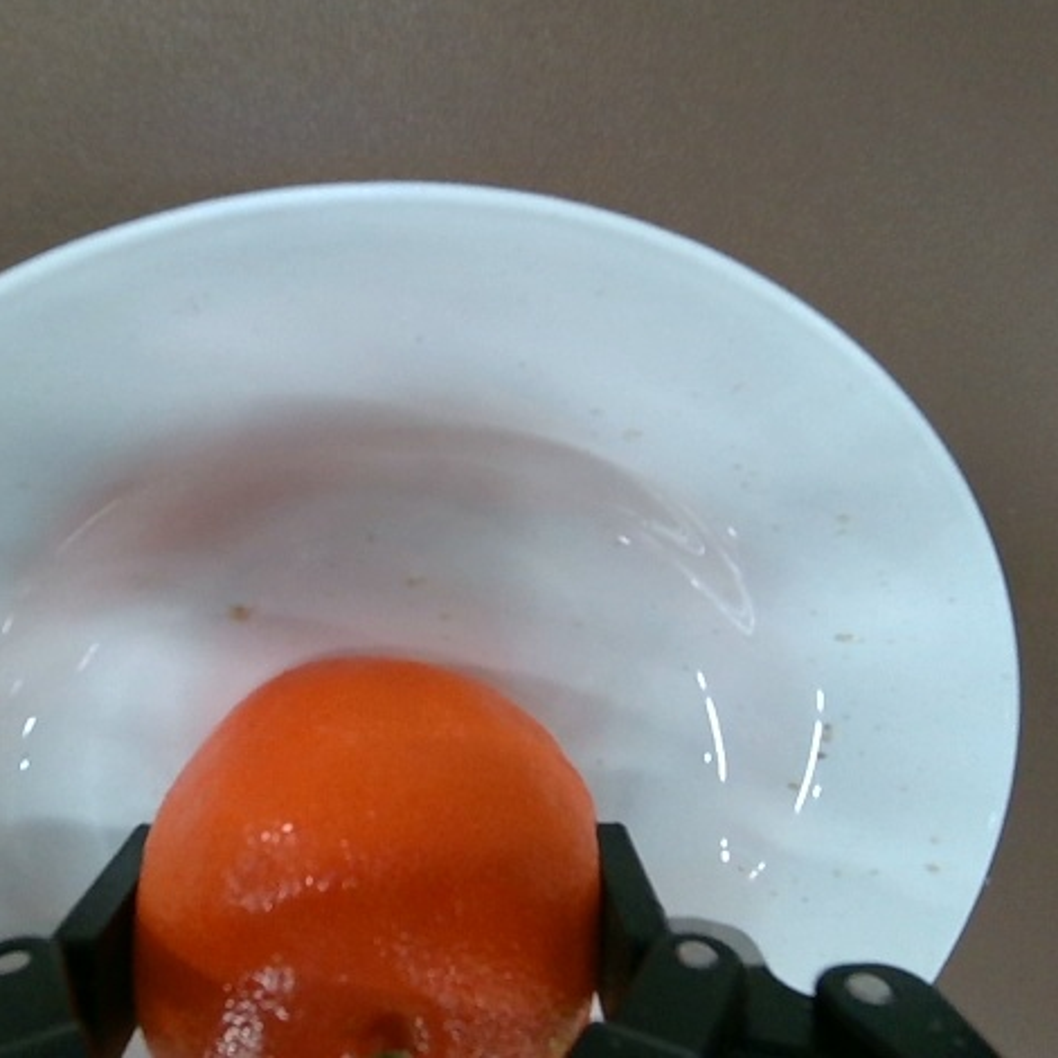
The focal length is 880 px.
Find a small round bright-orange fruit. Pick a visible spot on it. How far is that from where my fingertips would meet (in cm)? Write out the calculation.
Where the fingertips would meet: pixel (380, 857), depth ≈ 16.4 cm
Small round bright-orange fruit: pixel (374, 867), depth ≈ 11.4 cm
Forward = object depth - fingertip depth = 11.4 - 16.4 = -5.0 cm
Right of the fingertips ≈ 0.2 cm
Down from the fingertips ≈ -1.7 cm
Straight-line distance = sqrt(forward^2 + right^2 + down^2) = sqrt((-5.0)^2 + 0.2^2 + (-1.7)^2) = 5.3 cm
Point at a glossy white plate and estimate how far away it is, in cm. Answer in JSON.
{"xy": [453, 381], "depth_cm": 13.5}
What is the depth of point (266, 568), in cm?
15.3
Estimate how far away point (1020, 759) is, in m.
0.203
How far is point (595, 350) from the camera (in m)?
0.130
